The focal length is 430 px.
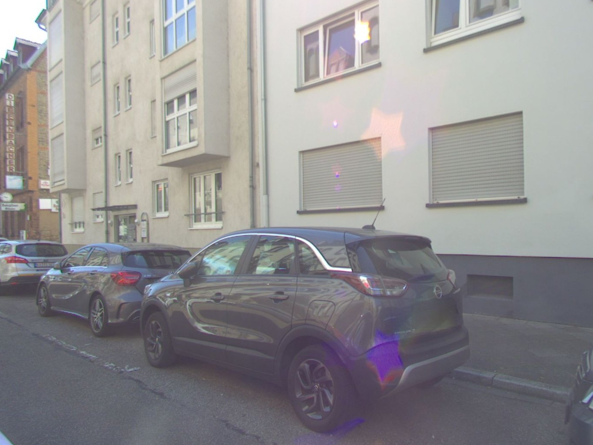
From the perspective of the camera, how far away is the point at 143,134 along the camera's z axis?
1615cm

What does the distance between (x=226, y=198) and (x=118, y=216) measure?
7.73m

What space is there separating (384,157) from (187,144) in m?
6.21

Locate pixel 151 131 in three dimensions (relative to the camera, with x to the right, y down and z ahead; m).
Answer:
(-5.07, -3.11, 15.78)

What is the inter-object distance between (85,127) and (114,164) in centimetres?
402

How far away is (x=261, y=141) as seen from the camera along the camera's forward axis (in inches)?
434

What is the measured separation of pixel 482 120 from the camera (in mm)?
7142

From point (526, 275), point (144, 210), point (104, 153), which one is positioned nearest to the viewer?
point (526, 275)

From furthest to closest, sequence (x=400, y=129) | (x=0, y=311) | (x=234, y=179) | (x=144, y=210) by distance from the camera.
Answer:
(x=144, y=210) > (x=234, y=179) > (x=0, y=311) > (x=400, y=129)

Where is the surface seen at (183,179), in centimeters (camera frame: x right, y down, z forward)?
(-353, -130, 1400)

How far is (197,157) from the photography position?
1193 cm

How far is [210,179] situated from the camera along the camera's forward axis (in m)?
12.9

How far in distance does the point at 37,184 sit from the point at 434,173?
28.7 meters

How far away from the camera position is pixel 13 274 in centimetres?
1182

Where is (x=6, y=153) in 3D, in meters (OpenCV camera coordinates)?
(-21.24, -4.97, 33.86)

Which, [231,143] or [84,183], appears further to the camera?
[84,183]

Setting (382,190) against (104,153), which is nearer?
(382,190)

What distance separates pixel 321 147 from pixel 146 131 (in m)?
8.91

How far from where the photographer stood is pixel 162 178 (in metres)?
15.0

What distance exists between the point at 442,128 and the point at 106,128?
50.9 ft

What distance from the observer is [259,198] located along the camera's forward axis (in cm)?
1104

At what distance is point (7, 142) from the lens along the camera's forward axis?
111ft

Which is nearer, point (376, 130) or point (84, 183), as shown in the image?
point (376, 130)
